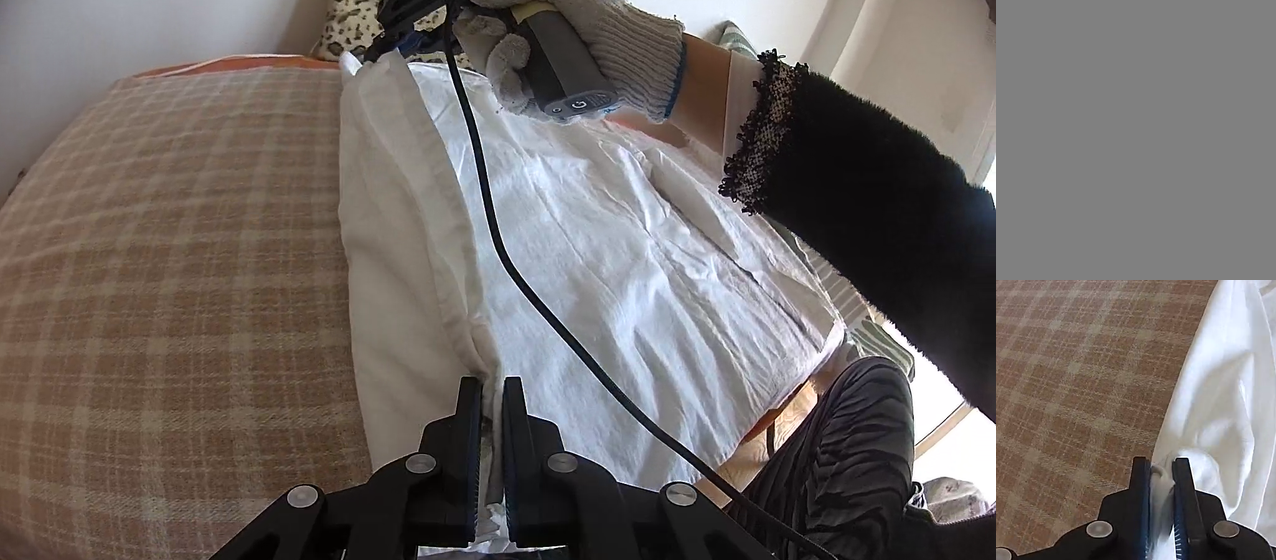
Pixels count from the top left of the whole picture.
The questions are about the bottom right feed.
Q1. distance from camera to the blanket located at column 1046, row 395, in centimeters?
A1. It's 25.5 cm away.

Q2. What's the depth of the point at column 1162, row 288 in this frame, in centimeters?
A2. 25.3 cm, roughly.

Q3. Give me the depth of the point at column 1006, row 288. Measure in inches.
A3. 13.9 in or so.

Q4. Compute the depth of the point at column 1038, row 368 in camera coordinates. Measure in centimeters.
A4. 27.2 cm, roughly.

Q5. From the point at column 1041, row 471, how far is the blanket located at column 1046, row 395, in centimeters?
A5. Around 6.3 cm, point to point.

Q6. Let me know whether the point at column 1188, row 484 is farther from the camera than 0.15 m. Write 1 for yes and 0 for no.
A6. 0

